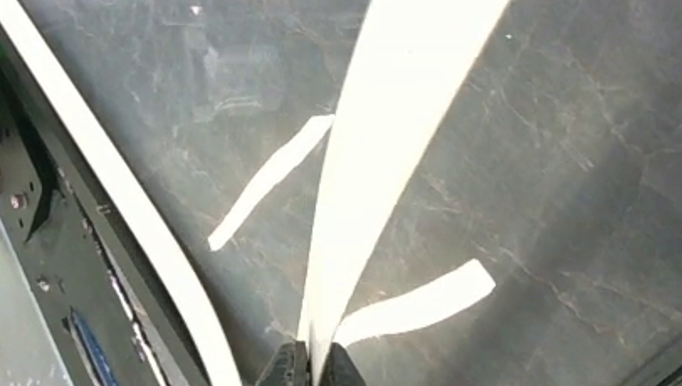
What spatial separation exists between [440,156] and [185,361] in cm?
16.4

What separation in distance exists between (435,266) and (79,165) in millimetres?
219

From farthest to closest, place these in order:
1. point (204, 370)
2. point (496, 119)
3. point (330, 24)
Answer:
point (204, 370), point (330, 24), point (496, 119)

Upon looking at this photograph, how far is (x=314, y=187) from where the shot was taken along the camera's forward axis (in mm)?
244

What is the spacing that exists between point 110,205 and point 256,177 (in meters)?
0.114

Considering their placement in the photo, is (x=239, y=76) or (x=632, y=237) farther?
(x=239, y=76)

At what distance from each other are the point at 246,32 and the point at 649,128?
0.478 feet

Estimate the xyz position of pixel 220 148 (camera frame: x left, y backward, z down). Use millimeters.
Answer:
(47, -283, -17)

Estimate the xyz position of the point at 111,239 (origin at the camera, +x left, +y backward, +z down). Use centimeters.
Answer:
(11.1, -34.8, 2.3)

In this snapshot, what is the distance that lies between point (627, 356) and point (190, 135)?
0.626 feet

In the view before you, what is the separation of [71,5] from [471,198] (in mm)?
246

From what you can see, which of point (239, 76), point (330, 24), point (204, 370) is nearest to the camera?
point (330, 24)

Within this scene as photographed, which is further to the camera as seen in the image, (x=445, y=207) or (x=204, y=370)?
(x=204, y=370)

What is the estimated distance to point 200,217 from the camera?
0.991 feet

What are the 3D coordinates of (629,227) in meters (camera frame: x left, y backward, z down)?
(-0.065, -0.166, 0.008)

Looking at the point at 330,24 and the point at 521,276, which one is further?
the point at 330,24

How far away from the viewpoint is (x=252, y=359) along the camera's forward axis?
0.291 metres

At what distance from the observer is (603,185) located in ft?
0.552

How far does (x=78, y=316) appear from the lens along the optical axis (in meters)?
0.421

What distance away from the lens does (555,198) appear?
17.9 cm

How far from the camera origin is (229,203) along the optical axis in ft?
0.934

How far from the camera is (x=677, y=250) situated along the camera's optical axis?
0.517ft

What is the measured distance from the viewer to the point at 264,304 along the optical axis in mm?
280
